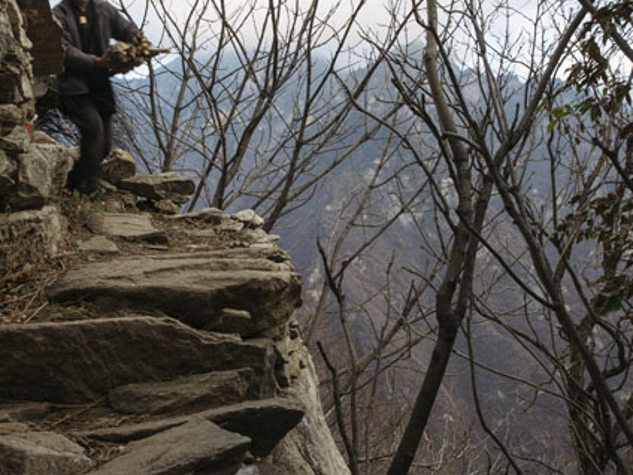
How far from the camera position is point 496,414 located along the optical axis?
40.3 metres

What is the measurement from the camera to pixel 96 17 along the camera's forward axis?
633 cm

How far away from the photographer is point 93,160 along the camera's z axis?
6438 millimetres

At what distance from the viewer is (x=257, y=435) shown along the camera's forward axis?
3.19 metres

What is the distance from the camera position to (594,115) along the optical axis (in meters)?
3.08

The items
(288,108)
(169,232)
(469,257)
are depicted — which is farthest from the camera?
(288,108)

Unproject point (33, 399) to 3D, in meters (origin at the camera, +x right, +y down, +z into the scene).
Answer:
(-1.17, 0.67, 3.27)

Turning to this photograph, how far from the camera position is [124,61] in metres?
5.98

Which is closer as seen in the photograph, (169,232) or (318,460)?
(318,460)

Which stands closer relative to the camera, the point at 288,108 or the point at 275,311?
the point at 275,311

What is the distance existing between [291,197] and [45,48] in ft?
11.8

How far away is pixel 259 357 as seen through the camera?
359cm

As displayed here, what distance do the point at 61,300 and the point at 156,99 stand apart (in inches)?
262

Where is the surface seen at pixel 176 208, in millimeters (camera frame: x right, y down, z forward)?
(-1214, -252, 6932)

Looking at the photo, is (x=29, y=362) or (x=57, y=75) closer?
(x=29, y=362)

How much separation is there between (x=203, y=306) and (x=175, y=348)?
0.39 m

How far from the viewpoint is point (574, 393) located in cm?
478

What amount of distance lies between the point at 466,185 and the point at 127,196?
4.44 metres

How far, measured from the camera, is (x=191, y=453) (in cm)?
267

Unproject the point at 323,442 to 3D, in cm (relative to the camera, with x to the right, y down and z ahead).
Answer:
(3, 110, 435)

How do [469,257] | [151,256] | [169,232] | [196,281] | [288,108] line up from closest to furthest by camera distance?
[469,257] → [196,281] → [151,256] → [169,232] → [288,108]

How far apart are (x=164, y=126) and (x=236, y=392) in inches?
301

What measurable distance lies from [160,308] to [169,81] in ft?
33.5
